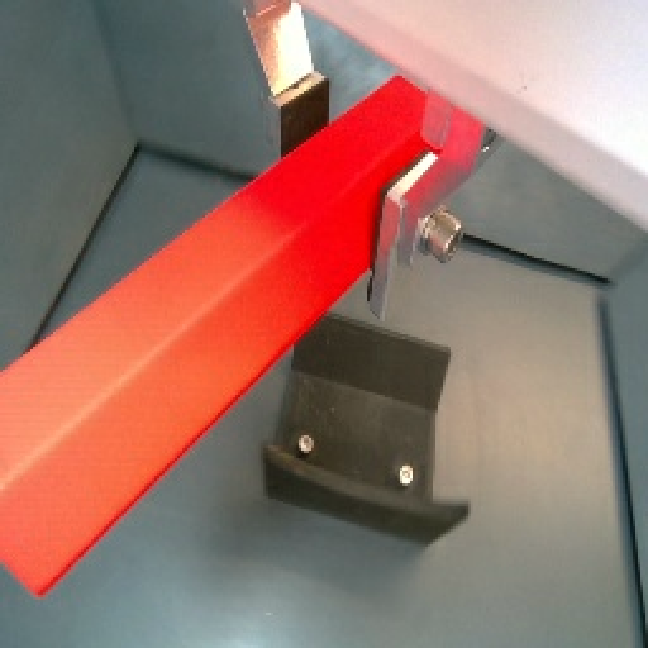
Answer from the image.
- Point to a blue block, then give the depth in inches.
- Blue block not visible
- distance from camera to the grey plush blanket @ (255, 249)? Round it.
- Grey plush blanket not found
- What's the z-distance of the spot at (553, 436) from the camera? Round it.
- 13 in
